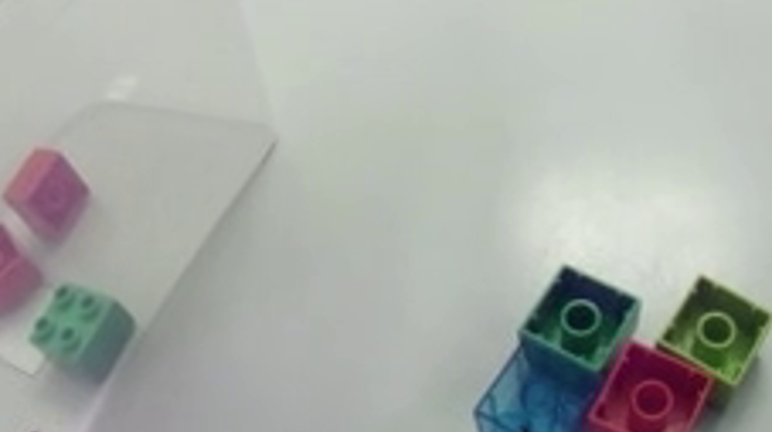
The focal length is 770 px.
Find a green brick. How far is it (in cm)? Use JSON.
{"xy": [86, 328], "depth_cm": 29.0}
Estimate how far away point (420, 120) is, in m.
0.344
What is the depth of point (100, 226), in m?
0.274
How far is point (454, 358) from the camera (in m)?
0.273
